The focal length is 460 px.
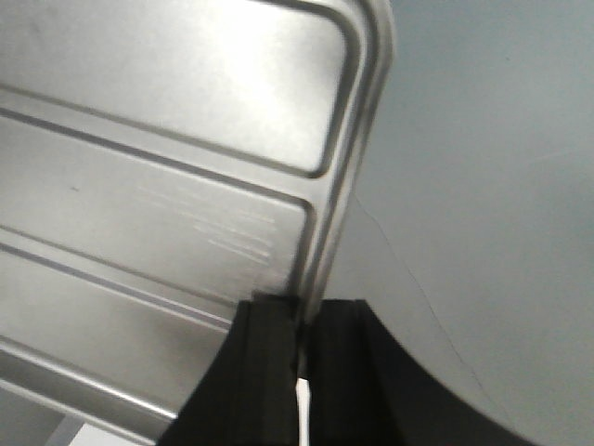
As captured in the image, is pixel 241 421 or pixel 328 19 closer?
pixel 241 421

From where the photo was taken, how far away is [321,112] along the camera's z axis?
10.9 cm

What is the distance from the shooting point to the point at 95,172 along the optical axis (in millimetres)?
123

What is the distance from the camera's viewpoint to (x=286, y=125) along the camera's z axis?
0.364 ft

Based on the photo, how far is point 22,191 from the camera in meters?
0.131

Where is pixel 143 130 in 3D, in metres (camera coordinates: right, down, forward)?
(-0.039, -0.020, 0.118)

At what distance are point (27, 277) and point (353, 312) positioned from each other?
0.099 meters

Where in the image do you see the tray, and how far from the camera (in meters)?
(159, 138), 0.118 meters

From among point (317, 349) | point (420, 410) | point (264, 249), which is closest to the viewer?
point (420, 410)

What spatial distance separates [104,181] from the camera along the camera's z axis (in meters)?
0.123

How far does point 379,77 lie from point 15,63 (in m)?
0.094

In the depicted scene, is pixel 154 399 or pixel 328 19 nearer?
pixel 328 19

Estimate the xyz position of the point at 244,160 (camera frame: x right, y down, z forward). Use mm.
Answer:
(-13, -12, 115)

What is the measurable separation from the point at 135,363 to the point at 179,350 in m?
0.016

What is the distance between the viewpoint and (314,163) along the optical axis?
113 mm

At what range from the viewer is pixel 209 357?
0.132m

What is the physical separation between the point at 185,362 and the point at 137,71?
82mm

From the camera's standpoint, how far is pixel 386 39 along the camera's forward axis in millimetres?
100
